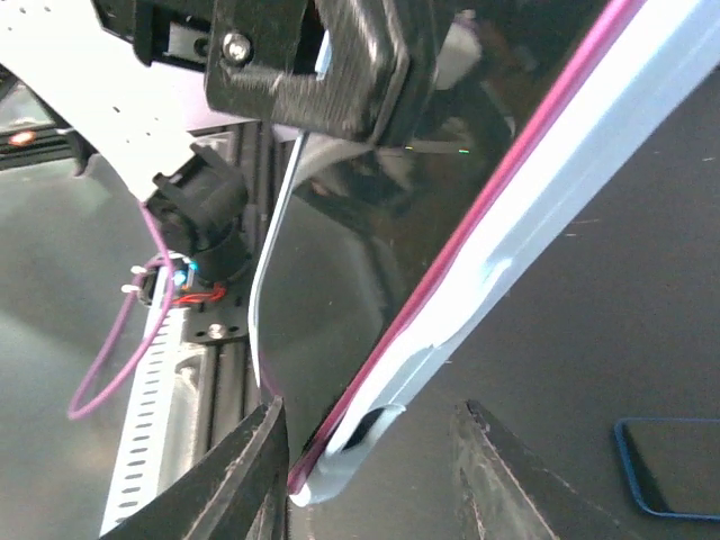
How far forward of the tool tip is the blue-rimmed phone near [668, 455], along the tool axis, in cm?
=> Approximately 17.3 cm.
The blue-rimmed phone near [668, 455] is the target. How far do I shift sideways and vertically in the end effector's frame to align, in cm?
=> The gripper should go 23.6 cm to the right and 20.3 cm down.
